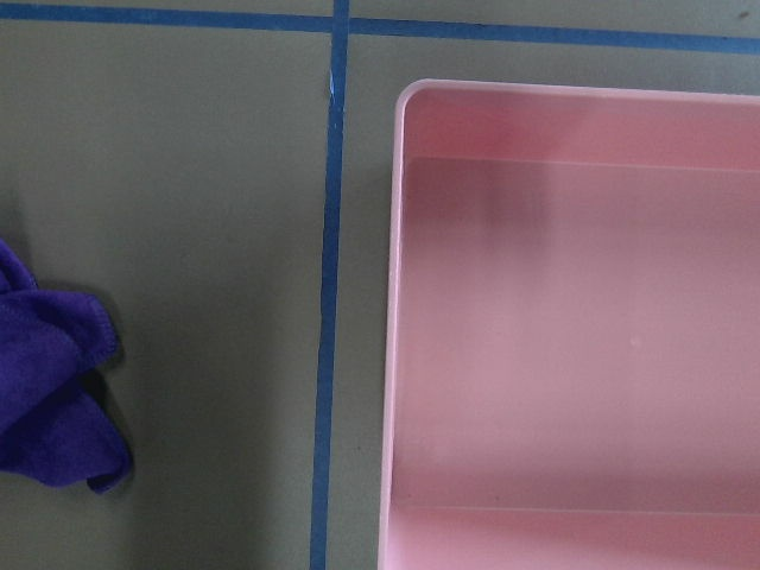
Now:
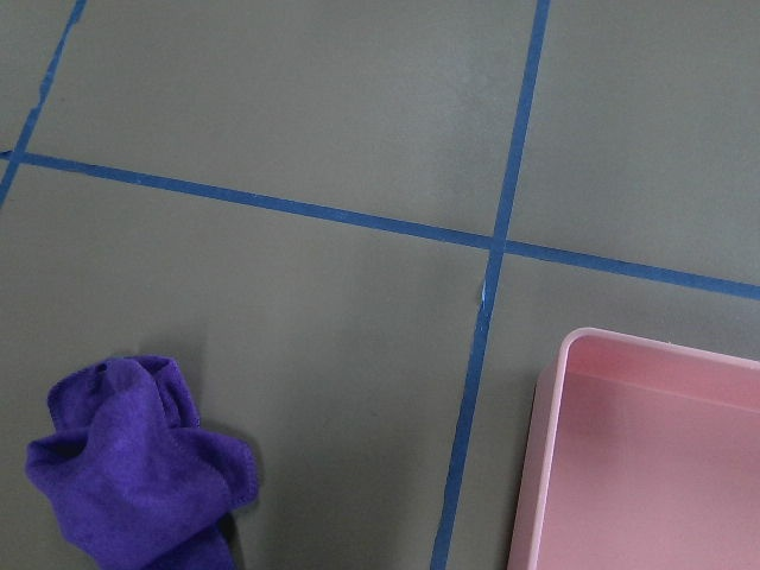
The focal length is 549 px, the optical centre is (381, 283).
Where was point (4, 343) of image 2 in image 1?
out of view
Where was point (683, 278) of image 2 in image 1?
[546, 34]
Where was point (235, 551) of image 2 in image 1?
[110, 407]
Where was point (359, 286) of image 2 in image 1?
[187, 99]
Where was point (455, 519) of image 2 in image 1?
[335, 330]
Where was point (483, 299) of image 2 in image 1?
[333, 93]
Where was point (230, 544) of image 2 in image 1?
[103, 402]
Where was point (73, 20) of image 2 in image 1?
out of view
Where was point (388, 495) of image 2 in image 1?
[263, 320]
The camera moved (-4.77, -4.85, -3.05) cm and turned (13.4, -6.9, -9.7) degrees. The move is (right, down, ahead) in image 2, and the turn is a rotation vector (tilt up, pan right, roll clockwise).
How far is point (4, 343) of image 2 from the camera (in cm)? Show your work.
Same point in image 1: out of view, so can't triangulate
Estimated depth: about 41.5 cm
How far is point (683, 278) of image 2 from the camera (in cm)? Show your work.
Same point in image 1: (546, 34)
Lens distortion: small
Without the rotation = (546, 34) rotated by (-13.4, 6.9, 9.7) degrees = (636, 203)
Parallax in y = 203 - 278 = -75 px
Pixels from centre = 203 - 283 = -80 px
Depth = (focal length * move down - pixels from centre * move ahead) / parallax = (549 * (-4.85) - (-80) * (-3.05)) / (-75) = (-2662.65 - 244) / (-75) = -2906.65 / (-75) = 38.8 cm
